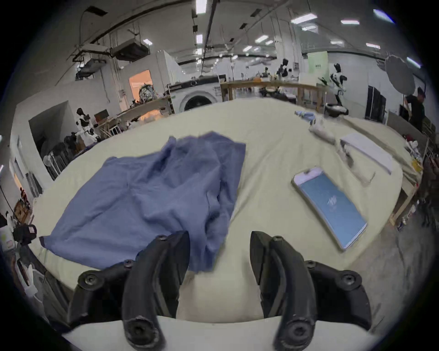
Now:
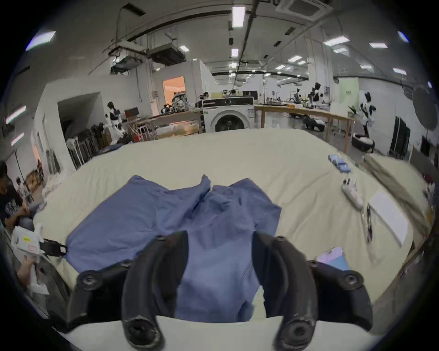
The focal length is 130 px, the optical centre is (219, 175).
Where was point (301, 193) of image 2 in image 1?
[267, 135]
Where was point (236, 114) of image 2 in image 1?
[203, 94]
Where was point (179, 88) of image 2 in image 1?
[146, 82]
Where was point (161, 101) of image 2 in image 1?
[130, 98]
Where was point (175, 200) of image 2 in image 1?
[144, 161]
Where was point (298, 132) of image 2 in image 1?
[265, 99]
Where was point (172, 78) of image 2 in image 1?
[138, 73]
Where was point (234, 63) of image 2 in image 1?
[200, 50]
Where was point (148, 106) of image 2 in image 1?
[117, 106]
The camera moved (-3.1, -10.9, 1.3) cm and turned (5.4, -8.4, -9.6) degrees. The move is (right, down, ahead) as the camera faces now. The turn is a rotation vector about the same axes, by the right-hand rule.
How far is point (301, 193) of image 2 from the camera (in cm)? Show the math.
In image 1: (267, 135)
Lens distortion: too large to triangulate
Depth by eye ~ 33.0 cm
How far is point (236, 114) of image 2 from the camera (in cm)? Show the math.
In image 1: (203, 94)
Lens distortion: too large to triangulate
Depth by eye ~ 138.2 cm
